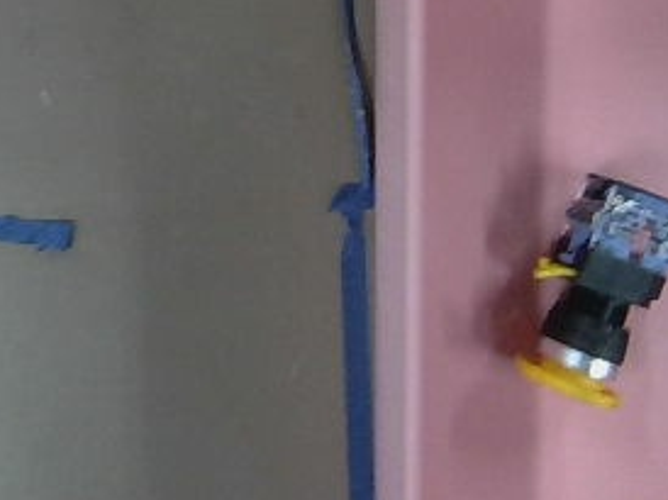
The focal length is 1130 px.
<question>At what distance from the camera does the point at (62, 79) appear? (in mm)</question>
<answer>395mm from the camera.</answer>
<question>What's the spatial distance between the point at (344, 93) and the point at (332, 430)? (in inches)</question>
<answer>Just about 5.0in.</answer>
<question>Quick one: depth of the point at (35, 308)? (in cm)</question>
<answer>41.3cm or so.</answer>
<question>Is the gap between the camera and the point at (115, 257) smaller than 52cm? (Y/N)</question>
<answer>Y.</answer>
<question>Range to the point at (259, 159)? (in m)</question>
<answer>Estimated at 0.411m.</answer>
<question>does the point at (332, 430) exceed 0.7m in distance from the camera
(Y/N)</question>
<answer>N.</answer>
